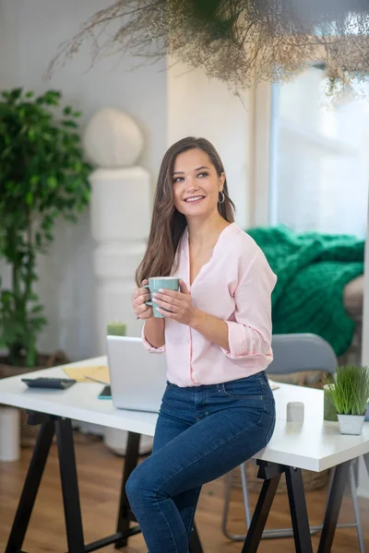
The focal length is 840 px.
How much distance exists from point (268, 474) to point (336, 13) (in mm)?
1192

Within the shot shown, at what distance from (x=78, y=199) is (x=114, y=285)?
55 cm

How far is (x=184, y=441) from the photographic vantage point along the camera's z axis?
7.04ft

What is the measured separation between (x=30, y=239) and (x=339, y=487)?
284 cm

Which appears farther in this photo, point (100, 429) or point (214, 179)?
point (100, 429)

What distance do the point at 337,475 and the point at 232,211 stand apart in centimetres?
86

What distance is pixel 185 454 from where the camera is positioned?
2.12m

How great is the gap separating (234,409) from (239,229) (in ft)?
1.65

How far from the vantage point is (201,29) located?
2.11m

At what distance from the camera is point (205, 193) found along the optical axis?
7.76 feet

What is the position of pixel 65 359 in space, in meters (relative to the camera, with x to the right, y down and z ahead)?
(-0.66, 0.46, 4.66)

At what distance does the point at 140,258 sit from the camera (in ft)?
14.4

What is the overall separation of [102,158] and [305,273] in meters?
1.22

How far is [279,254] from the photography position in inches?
164

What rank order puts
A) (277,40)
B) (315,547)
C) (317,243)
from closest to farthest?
(277,40), (315,547), (317,243)

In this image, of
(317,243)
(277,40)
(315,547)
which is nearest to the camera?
(277,40)

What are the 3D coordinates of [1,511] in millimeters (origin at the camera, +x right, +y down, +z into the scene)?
(-781, 1001, 3590)

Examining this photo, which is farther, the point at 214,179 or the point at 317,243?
the point at 317,243

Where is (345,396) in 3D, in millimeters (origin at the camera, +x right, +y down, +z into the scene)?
(451, 337, 2357)

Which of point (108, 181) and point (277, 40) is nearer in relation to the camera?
point (277, 40)

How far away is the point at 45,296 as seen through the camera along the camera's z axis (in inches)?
196

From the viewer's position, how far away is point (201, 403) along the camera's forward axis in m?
2.25

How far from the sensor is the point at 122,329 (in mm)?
3170
